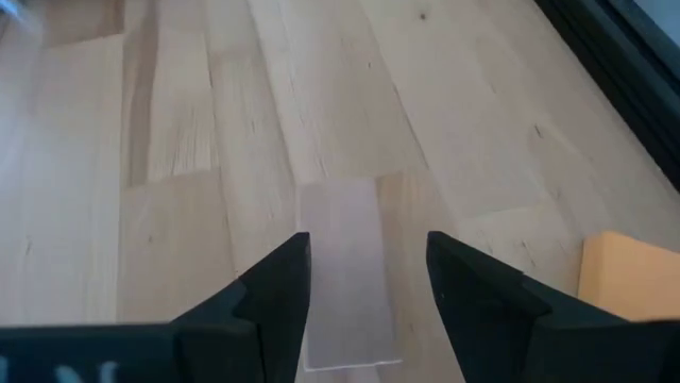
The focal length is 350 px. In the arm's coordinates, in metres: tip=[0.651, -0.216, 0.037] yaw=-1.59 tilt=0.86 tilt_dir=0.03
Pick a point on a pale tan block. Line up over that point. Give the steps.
Pale tan block: at (345, 270)
Spot straight below the gripper: (370, 277)
Offset right in the image ≈ -0.010 m
Offset up in the image ≈ 0.003 m
Image right, in the arm's axes = (cos(yaw), sin(yaw)) = (cos(-1.59), sin(-1.59)) = (-0.019, -1.000)
Image up, in the arm's axes = (-sin(yaw), cos(yaw)) = (1.000, -0.019)
Move = offset right × image right + offset up × image up = -0.010 × (-0.019, -1.000) + 0.003 × (1.000, -0.019) = (0.003, 0.010) m
New position = tip + move = (0.651, -0.216) + (0.003, 0.010) = (0.654, -0.206) m
Distance to move = √(0.003² + 0.010²) = 0.010 m
Lined up before the move (within 0.02 m)? 0.010 < 0.02, so yes
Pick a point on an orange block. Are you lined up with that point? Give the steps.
Orange block: at (627, 282)
Spot straight below the gripper: (370, 277)
Offset right in the image ≈ 0.090 m
Offset up in the image ≈ -0.005 m
Image right, in the arm's axes = (cos(yaw), sin(yaw)) = (cos(-1.59), sin(-1.59)) = (-0.019, -1.000)
Image up, in the arm's axes = (-sin(yaw), cos(yaw)) = (1.000, -0.019)
Move = offset right × image right + offset up × image up = 0.090 × (-0.019, -1.000) + (-0.005) × (1.000, -0.019) = (-0.007, -0.090) m
New position = tip + move = (0.651, -0.216) + (-0.007, -0.090) = (0.644, -0.306) m
Distance to move = √((-0.007)² + (-0.090)²) = 0.090 m
Lined up (within 0.02 m)? 0.090 ≥ 0.02, so no
